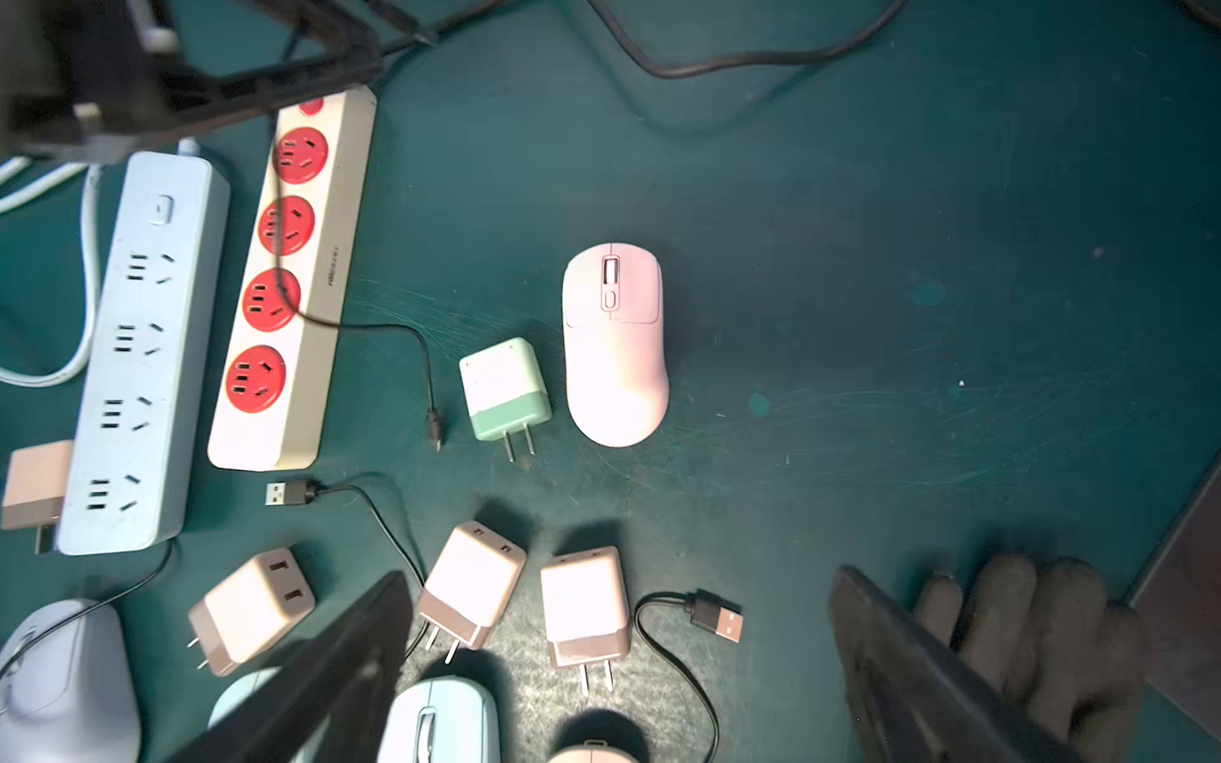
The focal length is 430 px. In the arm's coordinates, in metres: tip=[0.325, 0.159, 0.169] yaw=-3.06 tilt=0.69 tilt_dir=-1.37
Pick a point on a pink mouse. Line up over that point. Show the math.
Pink mouse: at (612, 276)
Spot straight below the gripper: (645, 518)
Gap right in the picture ≈ -0.018 m
Gap up in the picture ≈ 0.127 m
Picture right, in the arm's axes = (cos(yaw), sin(yaw)) = (cos(-3.06), sin(-3.06)) = (-0.997, -0.082)
Picture up, in the arm's axes = (-sin(yaw), cos(yaw)) = (0.082, -0.997)
Move = gap right × picture right + gap up × picture up = -0.018 × (-0.997, -0.082) + 0.127 × (0.082, -0.997) = (0.028, -0.125) m
New position = tip + move = (0.325, 0.159) + (0.028, -0.125) = (0.353, 0.034) m
Distance to move = √(0.028² + (-0.125)²) = 0.128 m
Lined up to begin with (within 0.02 m)? 0.128 ≥ 0.02, so no
